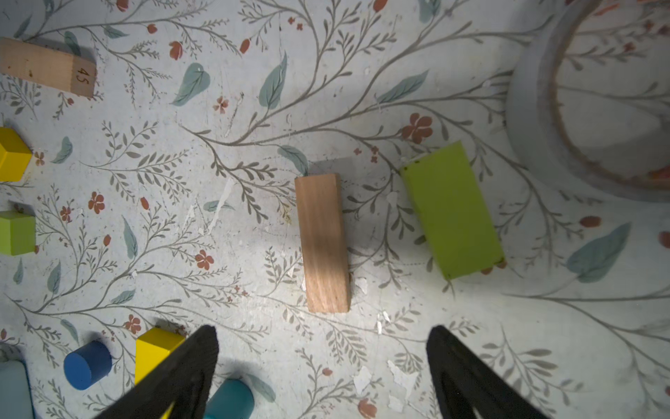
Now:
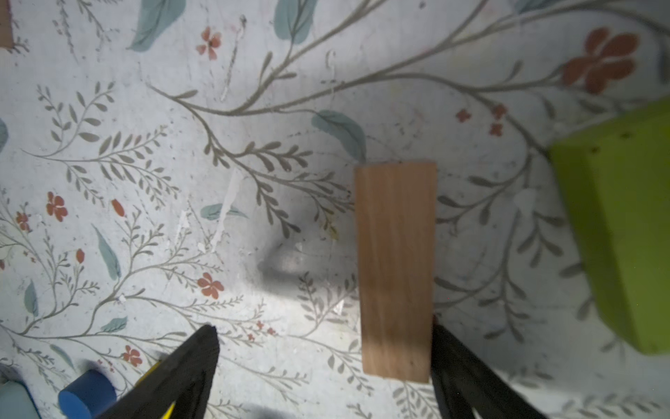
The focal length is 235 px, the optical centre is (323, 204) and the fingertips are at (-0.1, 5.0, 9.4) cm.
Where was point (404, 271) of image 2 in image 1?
[324, 237]
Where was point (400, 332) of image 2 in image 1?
[327, 276]
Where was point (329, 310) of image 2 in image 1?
[284, 274]
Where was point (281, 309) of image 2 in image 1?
[253, 275]
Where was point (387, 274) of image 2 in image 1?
[317, 239]
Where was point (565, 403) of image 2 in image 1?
[429, 332]
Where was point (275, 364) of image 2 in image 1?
[246, 320]
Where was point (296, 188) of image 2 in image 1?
[266, 190]
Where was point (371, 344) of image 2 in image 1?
[311, 287]
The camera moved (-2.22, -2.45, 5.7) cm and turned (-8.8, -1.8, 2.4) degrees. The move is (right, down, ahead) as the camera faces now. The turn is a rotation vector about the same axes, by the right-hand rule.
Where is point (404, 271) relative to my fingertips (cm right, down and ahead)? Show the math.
In image 1: (324, 237)
Lens distortion: small
Corrected for the turn = (324, 237) rotated by (8.8, 1.8, -2.4) degrees = (332, 200)
Parallax in x = 332 - 404 = -72 px
Pixels from centre = 332 - 323 = 9 px
Depth = (focal length · move right - pixels from centre · move ahead) / parallax = (235 · (-2.22) - 9 · 5.7) / (-72) = (-521.7 - 51.3) / (-72) = -573 / (-72) = 8.0 cm
Right of the camera ≈ 2.8 cm
Down from the camera ≈ 2.1 cm
Offset = (right, down, depth) - fingertips = (2.8, 2.1, 8.0) - (-0.1, 5.0, 9.4) = (2.9, -2.9, -1.4) cm
Would closing now pinch that exact spot? no
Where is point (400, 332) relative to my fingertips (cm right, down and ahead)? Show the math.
In image 1: (327, 276)
Lens distortion: small
Corrected for the turn = (327, 276) rotated by (8.8, 1.8, -2.4) degrees = (336, 238)
Parallax in y = 238 - 332 = -94 px
Pixels from centre = 238 - 204 = 34 px
Depth = (focal length · move down - pixels from centre · move ahead) / parallax = (235 · (-2.45) - 34 · 5.7) / (-94) = (-575.75 - 193.8) / (-94) = -769.55 / (-94) = 8.2 cm
Right of the camera ≈ 2.7 cm
Down from the camera ≈ 4.2 cm
Offset = (right, down, depth) - fingertips = (2.7, 4.2, 8.2) - (-0.1, 5.0, 9.4) = (2.8, -0.8, -1.2) cm
Would closing now pinch that exact spot? maybe
